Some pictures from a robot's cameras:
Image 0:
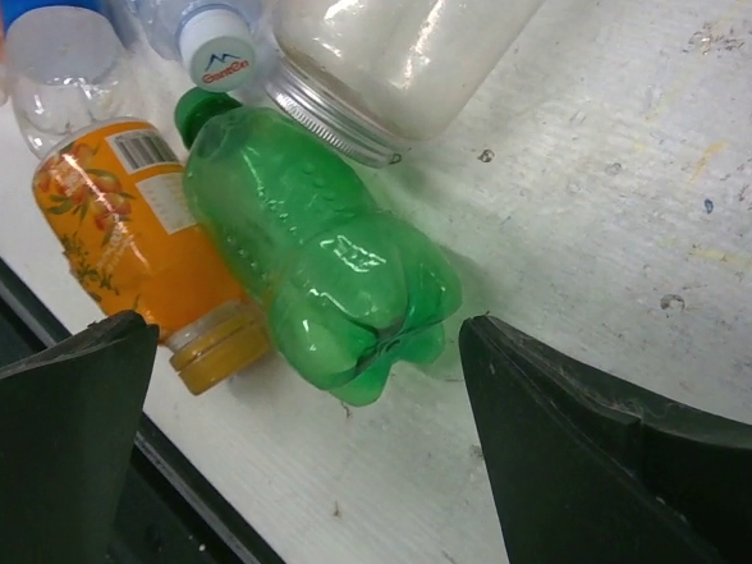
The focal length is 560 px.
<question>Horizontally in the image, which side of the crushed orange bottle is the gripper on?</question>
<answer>Right</answer>
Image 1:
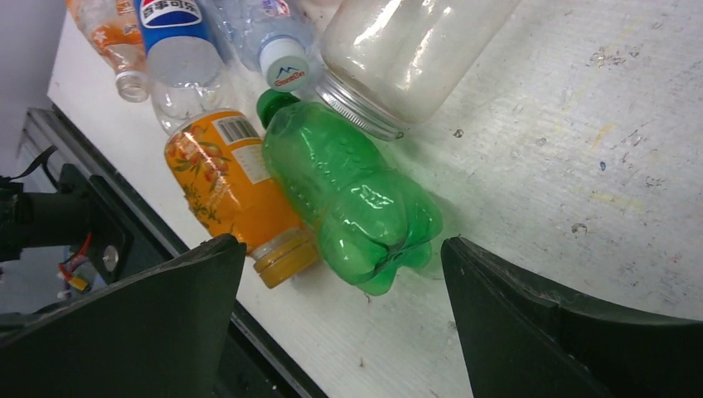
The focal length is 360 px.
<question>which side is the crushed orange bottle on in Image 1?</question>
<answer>Left</answer>
